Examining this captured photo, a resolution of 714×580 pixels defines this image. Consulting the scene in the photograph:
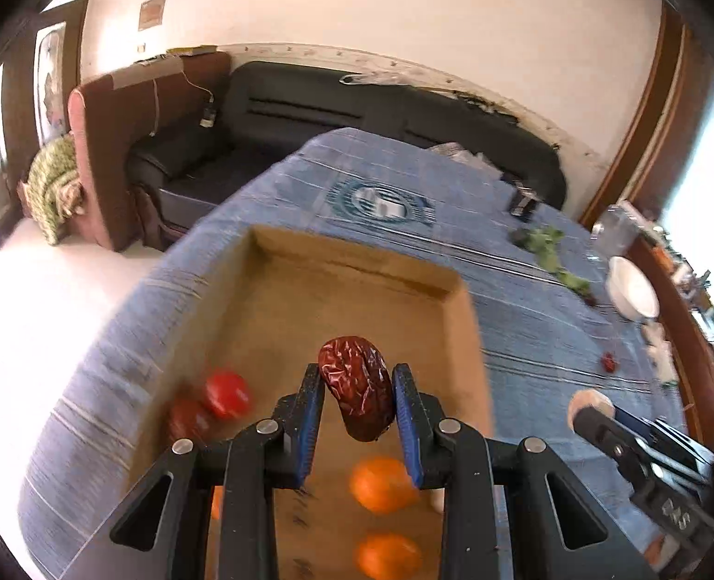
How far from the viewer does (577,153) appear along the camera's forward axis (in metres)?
1.10

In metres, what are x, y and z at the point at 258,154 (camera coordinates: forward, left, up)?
(1.216, 0.479, 0.661)

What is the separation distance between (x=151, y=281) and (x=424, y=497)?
10.91 inches

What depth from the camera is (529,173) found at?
1.11 m

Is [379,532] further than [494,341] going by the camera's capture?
No

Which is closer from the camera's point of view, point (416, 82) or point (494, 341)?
point (494, 341)

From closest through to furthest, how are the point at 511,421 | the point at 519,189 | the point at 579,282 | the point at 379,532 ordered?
the point at 379,532
the point at 511,421
the point at 579,282
the point at 519,189

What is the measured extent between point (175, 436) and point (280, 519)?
0.250 feet

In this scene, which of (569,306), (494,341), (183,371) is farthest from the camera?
(569,306)

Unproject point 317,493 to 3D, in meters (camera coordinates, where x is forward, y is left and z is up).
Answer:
(0.137, 0.024, -0.121)

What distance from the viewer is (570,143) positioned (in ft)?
3.58

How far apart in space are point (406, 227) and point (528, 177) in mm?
1170

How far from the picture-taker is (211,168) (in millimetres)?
1063

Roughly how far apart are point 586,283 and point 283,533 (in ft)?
1.72

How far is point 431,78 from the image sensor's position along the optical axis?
44.13 inches

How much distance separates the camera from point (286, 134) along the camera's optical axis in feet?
3.86

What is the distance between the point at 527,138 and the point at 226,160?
4.682 ft

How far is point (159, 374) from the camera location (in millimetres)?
133

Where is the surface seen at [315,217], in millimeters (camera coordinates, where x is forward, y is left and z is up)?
(326, 48, 86)

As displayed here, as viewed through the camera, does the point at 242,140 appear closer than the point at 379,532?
No

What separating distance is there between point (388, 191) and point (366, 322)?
255mm

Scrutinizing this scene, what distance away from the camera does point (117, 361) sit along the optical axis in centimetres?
15.0

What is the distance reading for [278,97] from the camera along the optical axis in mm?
1127
